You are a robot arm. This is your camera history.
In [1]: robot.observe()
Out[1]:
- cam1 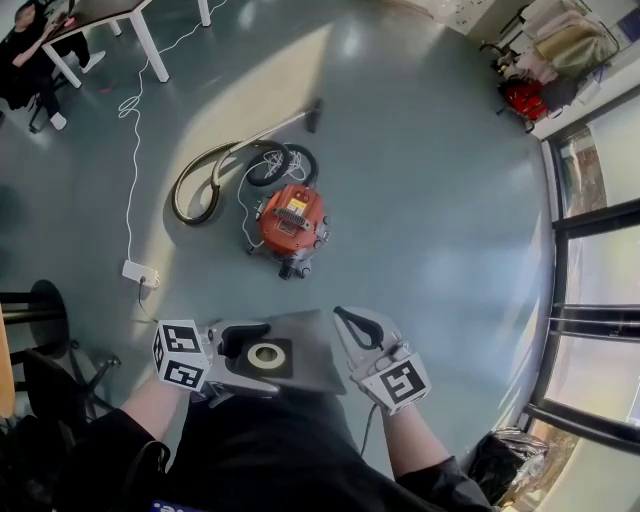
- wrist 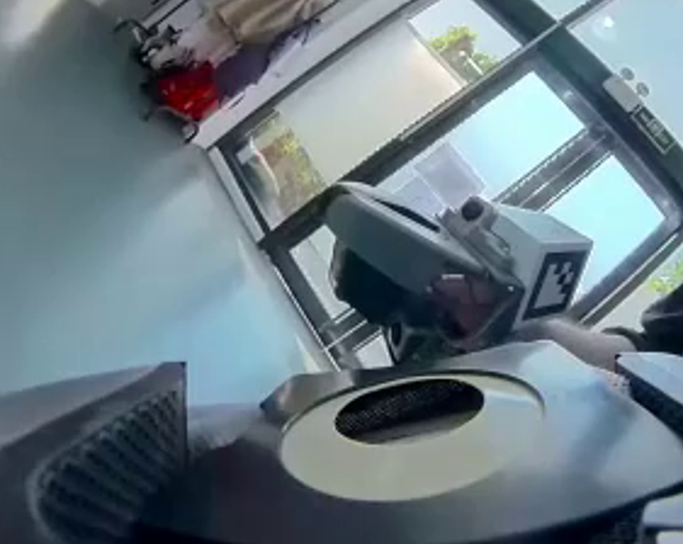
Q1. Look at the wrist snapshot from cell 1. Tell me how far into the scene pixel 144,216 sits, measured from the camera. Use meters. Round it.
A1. The photo places pixel 144,216 at a depth of 1.7 metres.

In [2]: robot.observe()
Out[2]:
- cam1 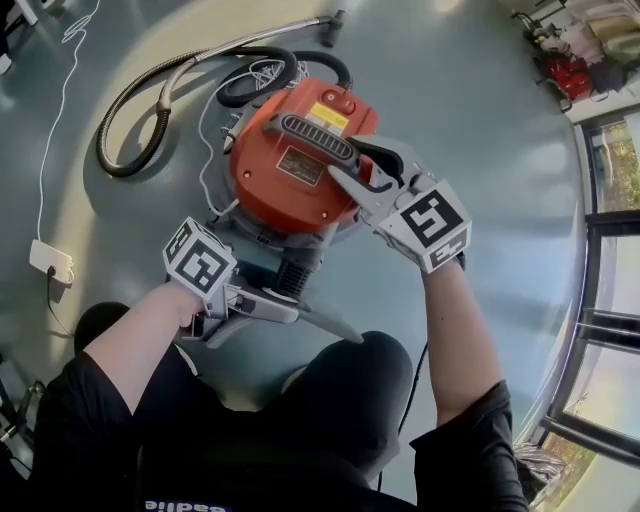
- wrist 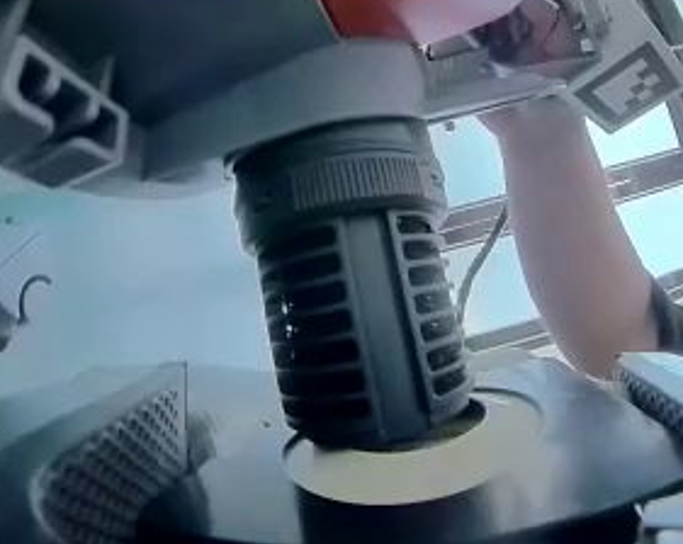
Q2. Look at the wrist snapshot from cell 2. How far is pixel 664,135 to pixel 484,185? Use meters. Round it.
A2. The distance of pixel 664,135 from pixel 484,185 is about 1.4 metres.

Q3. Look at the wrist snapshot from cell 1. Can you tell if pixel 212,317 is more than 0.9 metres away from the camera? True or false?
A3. true

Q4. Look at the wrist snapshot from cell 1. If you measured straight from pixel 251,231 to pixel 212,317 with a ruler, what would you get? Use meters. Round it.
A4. The real-world distance between pixel 251,231 and pixel 212,317 is approximately 1.0 metres.

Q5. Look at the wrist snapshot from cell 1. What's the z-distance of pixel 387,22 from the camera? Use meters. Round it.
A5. Along the camera's viewing axis, pixel 387,22 is 2.4 metres out.

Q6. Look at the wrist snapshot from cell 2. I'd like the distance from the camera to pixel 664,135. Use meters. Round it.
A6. Looking through the camera, pixel 664,135 is about 1.8 metres away.

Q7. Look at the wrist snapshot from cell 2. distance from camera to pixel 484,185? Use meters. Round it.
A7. The distance between the lens and pixel 484,185 is 2.1 metres.

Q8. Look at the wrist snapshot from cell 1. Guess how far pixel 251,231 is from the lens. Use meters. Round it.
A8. The camera is separated from pixel 251,231 by 2.6 metres.

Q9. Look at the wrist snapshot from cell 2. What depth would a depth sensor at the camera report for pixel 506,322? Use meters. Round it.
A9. From the lens, pixel 506,322 is about 2.2 metres away.

